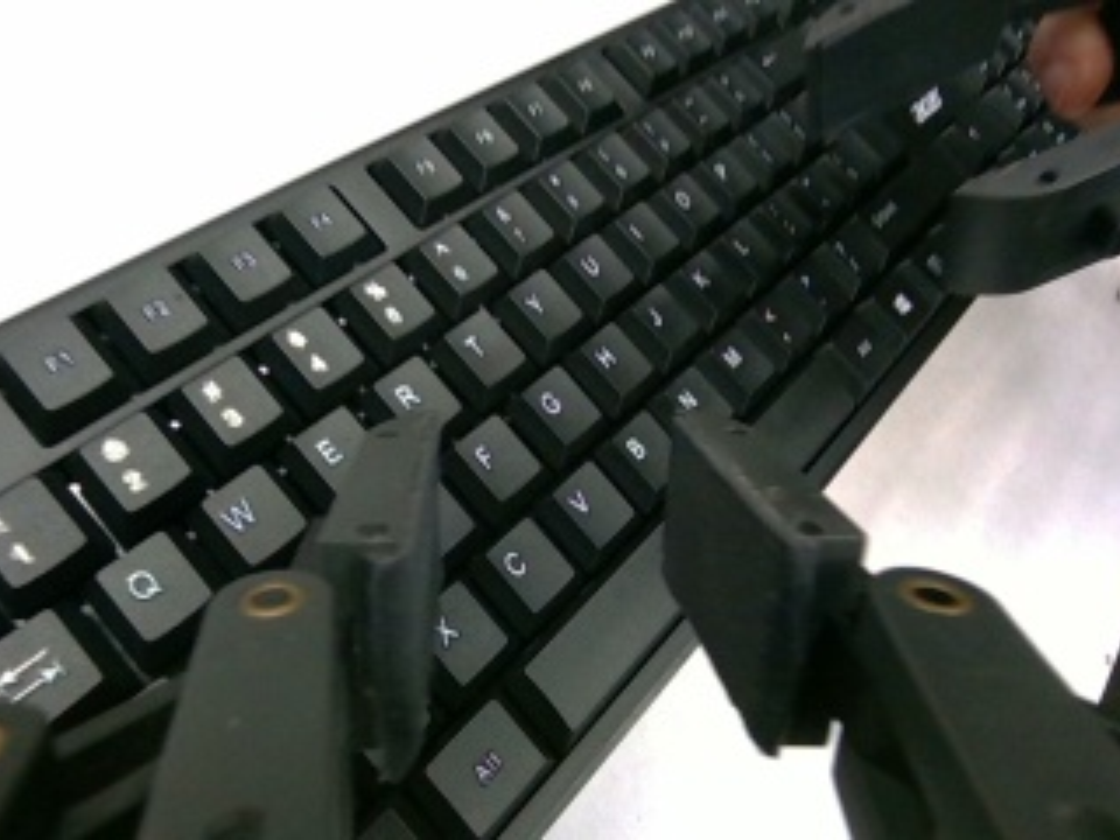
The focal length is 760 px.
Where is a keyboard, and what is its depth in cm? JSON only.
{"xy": [600, 257], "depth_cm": 17.6}
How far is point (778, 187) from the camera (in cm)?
21.5
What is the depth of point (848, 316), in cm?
20.1
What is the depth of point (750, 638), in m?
0.077
